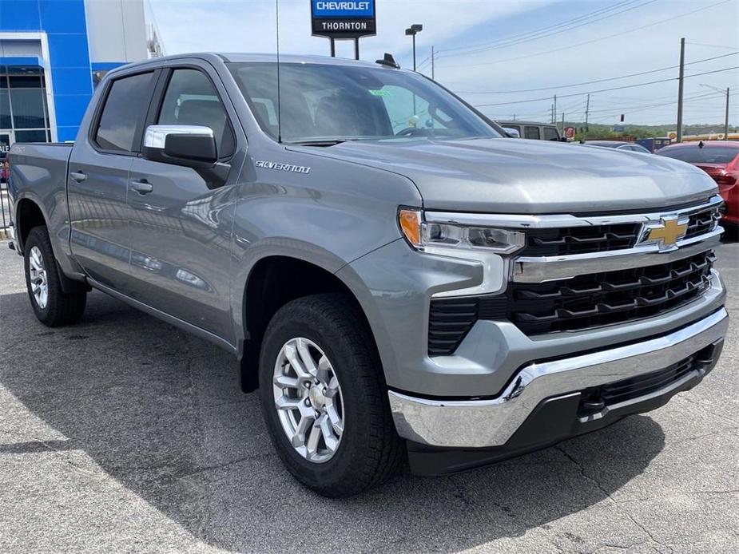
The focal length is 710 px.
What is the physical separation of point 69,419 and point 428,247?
8.23ft

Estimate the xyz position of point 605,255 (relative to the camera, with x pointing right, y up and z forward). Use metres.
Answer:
(0.84, 0.08, 2.53)

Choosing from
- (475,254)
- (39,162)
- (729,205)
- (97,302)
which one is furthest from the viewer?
(729,205)

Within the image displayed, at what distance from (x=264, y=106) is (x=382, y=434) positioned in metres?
1.75

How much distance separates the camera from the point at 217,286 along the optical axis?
3428mm

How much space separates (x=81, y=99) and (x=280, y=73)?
32.1 meters

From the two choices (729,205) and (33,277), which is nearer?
(33,277)

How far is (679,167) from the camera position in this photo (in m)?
3.09

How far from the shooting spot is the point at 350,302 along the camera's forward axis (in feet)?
9.37

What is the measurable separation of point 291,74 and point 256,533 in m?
2.32

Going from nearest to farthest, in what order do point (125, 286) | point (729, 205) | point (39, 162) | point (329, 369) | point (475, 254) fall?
1. point (475, 254)
2. point (329, 369)
3. point (125, 286)
4. point (39, 162)
5. point (729, 205)

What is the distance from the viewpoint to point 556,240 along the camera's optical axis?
8.00ft

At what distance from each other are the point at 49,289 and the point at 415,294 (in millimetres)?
4157

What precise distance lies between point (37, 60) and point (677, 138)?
3587cm

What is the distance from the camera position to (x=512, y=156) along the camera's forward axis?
2.89 meters

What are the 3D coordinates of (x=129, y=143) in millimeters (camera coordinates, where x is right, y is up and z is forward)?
(-1471, 819, 4336)

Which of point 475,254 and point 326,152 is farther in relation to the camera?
point 326,152

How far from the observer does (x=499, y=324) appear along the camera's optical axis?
2.39m

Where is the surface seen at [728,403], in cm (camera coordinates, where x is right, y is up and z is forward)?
(205, -72, 405)

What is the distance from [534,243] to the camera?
2.42 m

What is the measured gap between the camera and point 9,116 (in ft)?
106

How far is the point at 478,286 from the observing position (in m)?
2.39
